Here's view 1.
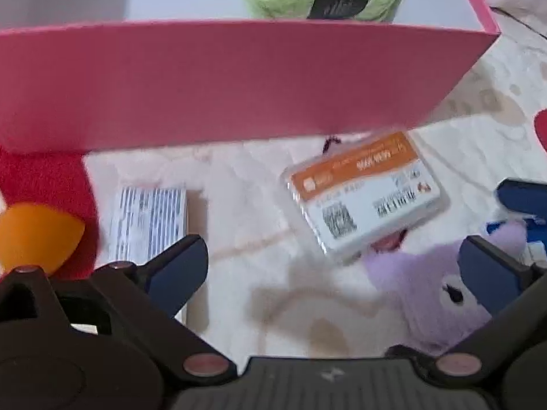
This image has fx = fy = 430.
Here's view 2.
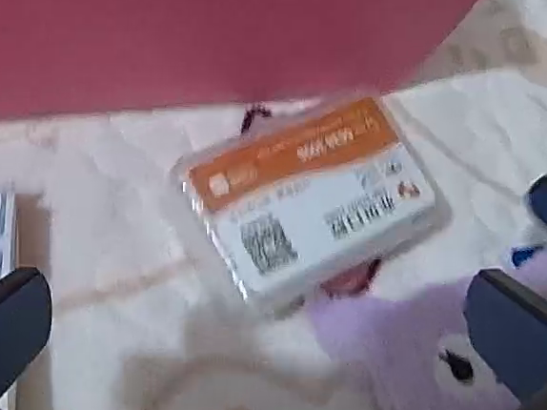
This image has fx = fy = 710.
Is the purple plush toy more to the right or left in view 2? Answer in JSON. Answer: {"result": "right"}
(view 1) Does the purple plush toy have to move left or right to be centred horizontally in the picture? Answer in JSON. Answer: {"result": "left"}
